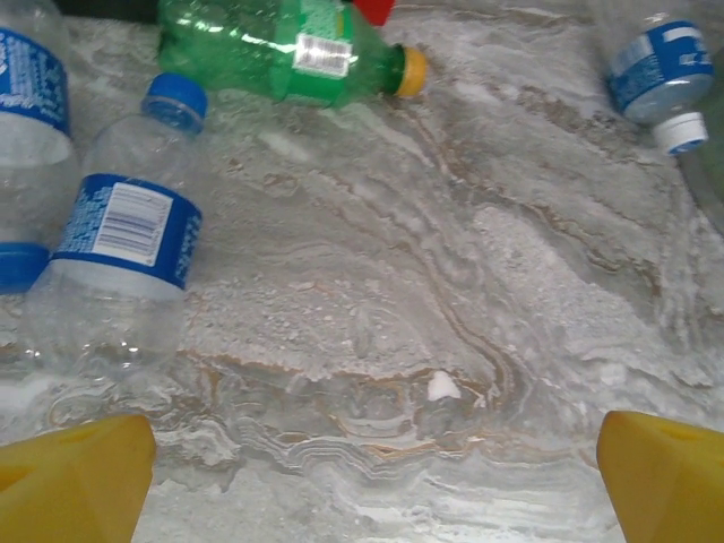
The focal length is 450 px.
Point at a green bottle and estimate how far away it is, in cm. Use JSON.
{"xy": [310, 51], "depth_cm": 24.1}
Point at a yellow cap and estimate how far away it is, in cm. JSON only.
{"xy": [415, 62], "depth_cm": 28.6}
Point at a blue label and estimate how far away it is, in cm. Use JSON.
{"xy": [129, 223], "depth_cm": 19.0}
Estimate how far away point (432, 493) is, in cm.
25.6
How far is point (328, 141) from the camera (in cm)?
29.1
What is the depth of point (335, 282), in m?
0.269
